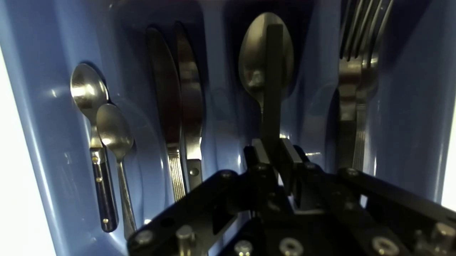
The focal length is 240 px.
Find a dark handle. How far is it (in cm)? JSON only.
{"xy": [102, 174], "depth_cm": 21.3}
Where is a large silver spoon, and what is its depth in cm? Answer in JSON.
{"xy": [252, 53], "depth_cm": 16.8}
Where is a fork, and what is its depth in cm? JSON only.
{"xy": [366, 16], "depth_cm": 15.8}
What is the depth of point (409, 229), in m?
0.095
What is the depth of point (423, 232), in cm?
9.1
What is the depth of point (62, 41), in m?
0.194
